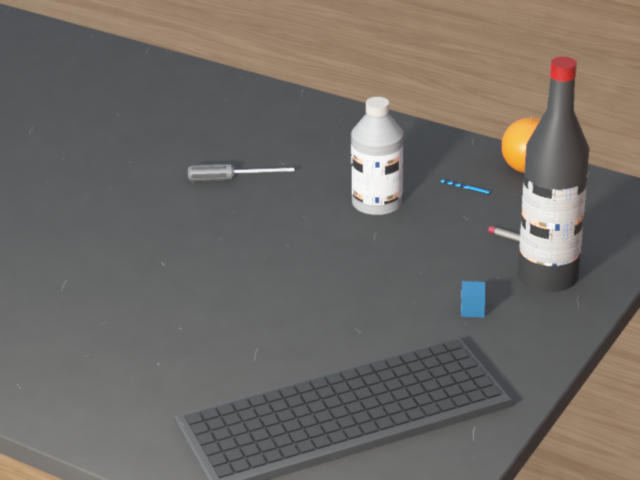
The distance of the screwdriver @ x=221, y=172 from the bottle @ x=377, y=160 is about 0.24 metres.
The distance of the block @ x=473, y=299 from the surface at x=423, y=394 is about 0.18 metres.
The distance of the surface at x=442, y=119 from the surface at x=377, y=130 is about 1.72 metres.
